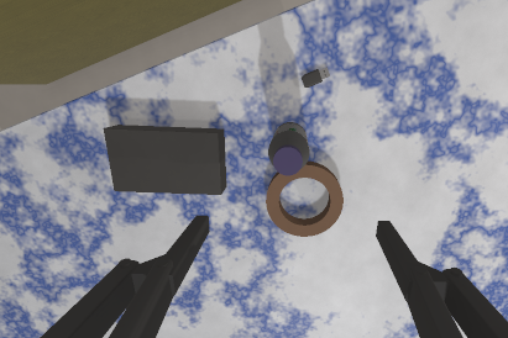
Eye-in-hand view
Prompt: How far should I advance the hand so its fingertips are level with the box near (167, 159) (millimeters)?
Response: Measured along the approach axis, the fingertips are short of the box near (167, 159) by 239 mm.

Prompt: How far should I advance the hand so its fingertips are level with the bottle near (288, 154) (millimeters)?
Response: Measured along the approach axis, the fingertips are short of the bottle near (288, 154) by 142 mm.

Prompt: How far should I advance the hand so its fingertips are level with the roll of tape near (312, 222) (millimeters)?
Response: Measured along the approach axis, the fingertips are short of the roll of tape near (312, 222) by 253 mm.

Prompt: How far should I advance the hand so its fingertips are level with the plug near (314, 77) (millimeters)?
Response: Measured along the approach axis, the fingertips are short of the plug near (314, 77) by 274 mm.

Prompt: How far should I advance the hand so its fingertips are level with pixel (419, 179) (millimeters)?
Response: Measured along the approach axis, the fingertips are short of pixel (419, 179) by 275 mm.

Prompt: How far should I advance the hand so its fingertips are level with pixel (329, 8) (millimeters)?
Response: Measured along the approach axis, the fingertips are short of pixel (329, 8) by 286 mm.

